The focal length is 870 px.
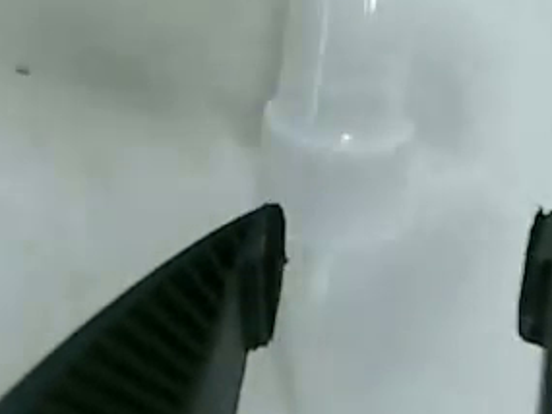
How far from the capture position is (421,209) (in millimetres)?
154

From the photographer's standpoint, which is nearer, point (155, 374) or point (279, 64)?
point (155, 374)

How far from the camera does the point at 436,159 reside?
0.487 feet

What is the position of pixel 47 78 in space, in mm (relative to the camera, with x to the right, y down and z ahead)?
(-39, -22, 151)

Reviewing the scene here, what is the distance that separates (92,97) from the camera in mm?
152

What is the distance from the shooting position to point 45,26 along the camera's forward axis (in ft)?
0.48

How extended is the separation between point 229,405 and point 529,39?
2.84 inches

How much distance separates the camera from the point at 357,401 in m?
0.18

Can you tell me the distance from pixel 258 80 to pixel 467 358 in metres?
0.07

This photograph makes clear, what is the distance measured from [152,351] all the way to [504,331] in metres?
0.08

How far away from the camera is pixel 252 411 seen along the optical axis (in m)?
0.18

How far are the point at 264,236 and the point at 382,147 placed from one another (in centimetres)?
3.0

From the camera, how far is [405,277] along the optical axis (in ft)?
0.53

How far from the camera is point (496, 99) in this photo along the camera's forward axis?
5.55 inches

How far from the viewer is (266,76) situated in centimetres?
14.5

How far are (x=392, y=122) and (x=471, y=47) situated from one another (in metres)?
0.02

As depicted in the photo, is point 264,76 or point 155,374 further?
point 264,76

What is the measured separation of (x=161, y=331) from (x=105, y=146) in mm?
56

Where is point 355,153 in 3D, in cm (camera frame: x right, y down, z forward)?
(1.3, -0.9, 14.8)

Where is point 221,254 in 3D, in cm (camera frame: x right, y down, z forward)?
(-0.8, 0.7, 12.7)
